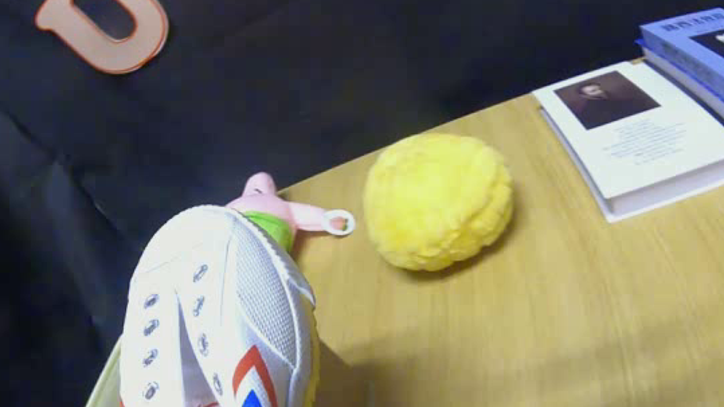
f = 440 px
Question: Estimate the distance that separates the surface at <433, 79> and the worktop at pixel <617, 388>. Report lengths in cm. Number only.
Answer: 61.6

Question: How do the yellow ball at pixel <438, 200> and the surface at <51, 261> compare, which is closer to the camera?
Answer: yellow ball at pixel <438, 200>

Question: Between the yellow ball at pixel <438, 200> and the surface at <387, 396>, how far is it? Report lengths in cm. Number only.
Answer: 20.5

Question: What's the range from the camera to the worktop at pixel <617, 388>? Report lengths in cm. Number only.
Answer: 25.8

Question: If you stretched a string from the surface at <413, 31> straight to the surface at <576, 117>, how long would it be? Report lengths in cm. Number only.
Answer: 32.5

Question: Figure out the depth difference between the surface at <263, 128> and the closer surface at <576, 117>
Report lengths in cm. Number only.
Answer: 36.6

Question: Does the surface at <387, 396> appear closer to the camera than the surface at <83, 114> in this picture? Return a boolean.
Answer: true

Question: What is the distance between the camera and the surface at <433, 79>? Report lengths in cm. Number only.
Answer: 73.2

